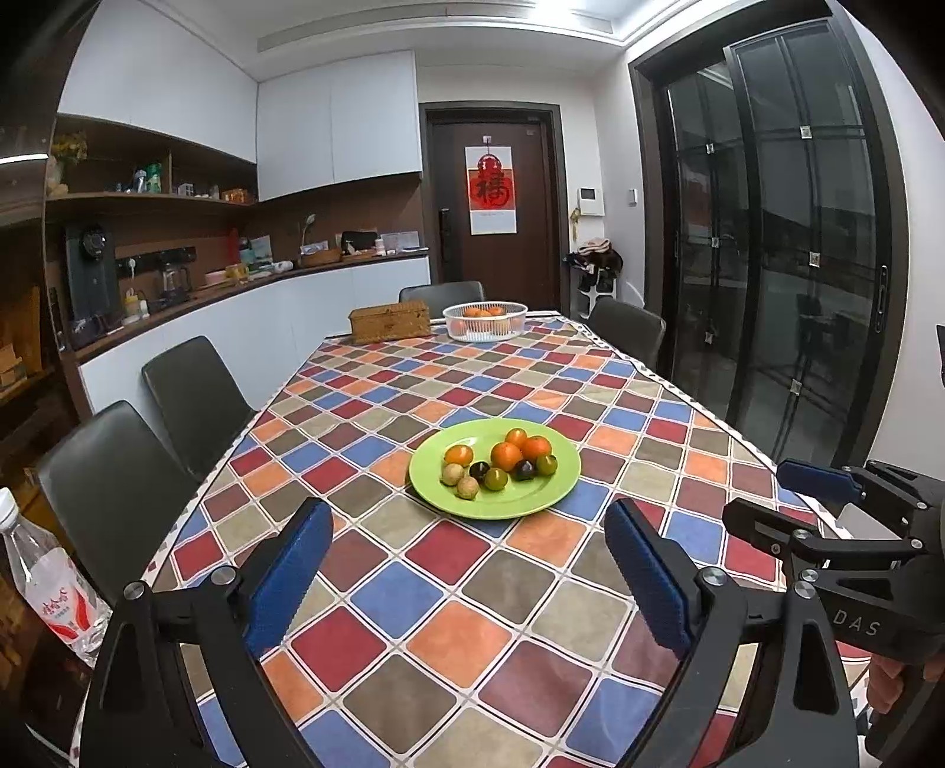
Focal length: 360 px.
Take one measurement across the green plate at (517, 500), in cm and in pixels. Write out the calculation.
True size ~ 21.7 cm
Edges: (409, 469), (580, 469)
Apparent size = 580 - 409 = 171 px
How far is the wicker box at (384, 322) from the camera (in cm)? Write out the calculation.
True size ~ 24.7 cm
Edges: (351, 327), (428, 317)
Apparent size = sqrt((428 - 351)**2 + (327 - 317)**2) = 78 px
Distance from the camera = focal length * true size / apparent size = 360 * 24.7 / 78 = 114.0 cm
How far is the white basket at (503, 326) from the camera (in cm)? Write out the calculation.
True size ~ 23.2 cm
Edges: (446, 322), (524, 322)
Apparent size = 524 - 446 = 78 px
Distance from the camera = focal length * true size / apparent size = 360 * 23.2 / 78 = 107.1 cm
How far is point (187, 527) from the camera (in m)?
0.369
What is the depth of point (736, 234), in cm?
118.8
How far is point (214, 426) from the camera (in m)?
0.964
